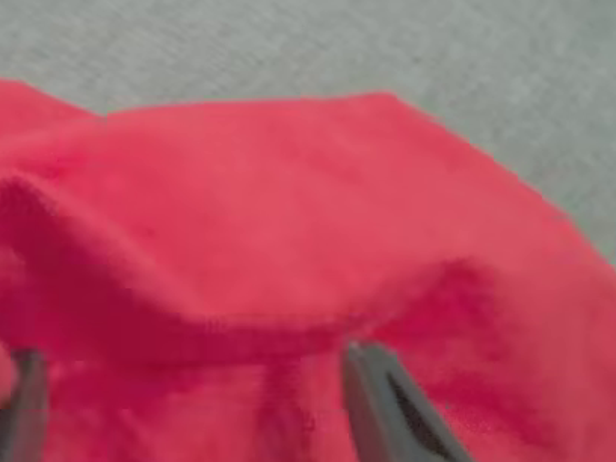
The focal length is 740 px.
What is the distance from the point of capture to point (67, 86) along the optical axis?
8.41 inches

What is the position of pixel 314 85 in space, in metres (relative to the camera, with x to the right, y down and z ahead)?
(0.001, -0.044, 0.230)

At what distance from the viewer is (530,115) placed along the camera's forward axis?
24.4cm

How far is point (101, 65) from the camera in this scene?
22.0 centimetres

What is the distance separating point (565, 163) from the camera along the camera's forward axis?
23.8 cm

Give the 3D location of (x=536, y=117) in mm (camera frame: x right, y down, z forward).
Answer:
(70, -35, 244)

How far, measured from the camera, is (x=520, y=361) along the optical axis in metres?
0.16

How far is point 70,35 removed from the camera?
0.735 ft

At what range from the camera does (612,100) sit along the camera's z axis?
0.26 meters

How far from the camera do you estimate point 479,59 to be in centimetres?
25.1

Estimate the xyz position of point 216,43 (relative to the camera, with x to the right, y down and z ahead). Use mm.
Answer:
(-29, -58, 232)

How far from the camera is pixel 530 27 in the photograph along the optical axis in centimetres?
26.3
